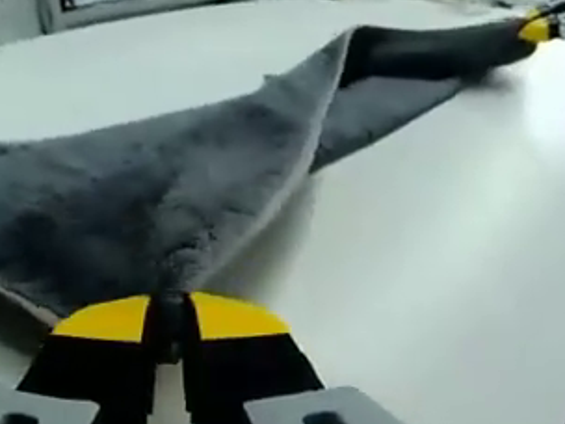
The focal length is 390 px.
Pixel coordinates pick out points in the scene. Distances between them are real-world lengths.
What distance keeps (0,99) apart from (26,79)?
0.101m

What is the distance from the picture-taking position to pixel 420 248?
22.2cm

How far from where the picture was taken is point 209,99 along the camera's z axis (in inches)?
15.85

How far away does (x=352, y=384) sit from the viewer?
6.04 inches

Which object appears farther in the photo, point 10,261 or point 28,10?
point 28,10

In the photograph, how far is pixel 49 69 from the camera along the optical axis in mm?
526

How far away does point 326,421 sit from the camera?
0.074 m

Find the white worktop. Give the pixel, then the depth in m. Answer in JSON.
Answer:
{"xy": [437, 237], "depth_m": 0.230}

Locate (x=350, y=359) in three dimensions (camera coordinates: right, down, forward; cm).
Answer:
(3.3, 6.4, 16.3)

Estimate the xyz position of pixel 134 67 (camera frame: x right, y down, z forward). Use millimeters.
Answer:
(-214, -211, 522)

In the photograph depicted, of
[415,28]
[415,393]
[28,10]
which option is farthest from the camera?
[28,10]

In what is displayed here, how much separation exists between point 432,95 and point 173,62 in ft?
1.218

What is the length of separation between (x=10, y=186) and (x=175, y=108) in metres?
0.194

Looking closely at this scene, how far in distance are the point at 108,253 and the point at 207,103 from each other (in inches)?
9.46

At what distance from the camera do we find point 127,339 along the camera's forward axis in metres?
0.089

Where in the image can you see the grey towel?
[158, 190]

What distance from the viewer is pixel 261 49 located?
60.2 cm

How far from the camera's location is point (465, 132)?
0.345 meters

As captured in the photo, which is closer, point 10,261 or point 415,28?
point 10,261
